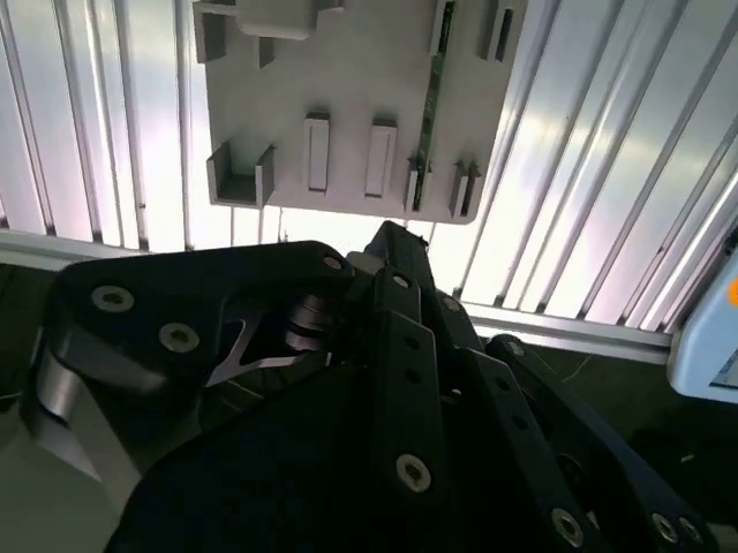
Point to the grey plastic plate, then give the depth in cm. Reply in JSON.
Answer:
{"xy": [346, 69], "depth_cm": 30.7}

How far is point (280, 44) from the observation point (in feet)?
0.981

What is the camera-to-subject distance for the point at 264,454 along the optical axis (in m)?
0.066

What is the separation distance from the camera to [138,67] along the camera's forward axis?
12.52 inches

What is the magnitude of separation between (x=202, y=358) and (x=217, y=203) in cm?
26.8

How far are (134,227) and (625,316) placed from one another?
0.448 meters

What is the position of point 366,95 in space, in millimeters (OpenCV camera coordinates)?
(-1, -123, 315)

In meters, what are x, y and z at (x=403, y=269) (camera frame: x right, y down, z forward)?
(0.011, -0.001, 0.141)

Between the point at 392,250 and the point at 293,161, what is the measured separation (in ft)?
0.706

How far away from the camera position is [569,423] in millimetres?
103

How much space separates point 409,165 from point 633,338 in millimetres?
282

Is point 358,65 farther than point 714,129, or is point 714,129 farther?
point 714,129

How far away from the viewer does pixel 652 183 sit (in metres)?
0.353

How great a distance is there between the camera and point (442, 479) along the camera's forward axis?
0.217 ft

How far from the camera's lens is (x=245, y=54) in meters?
0.303

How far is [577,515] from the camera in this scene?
0.227 feet

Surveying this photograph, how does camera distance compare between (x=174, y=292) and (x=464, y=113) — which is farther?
(x=464, y=113)

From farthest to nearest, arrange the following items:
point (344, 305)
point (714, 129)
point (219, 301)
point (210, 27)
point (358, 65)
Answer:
point (714, 129)
point (358, 65)
point (210, 27)
point (344, 305)
point (219, 301)
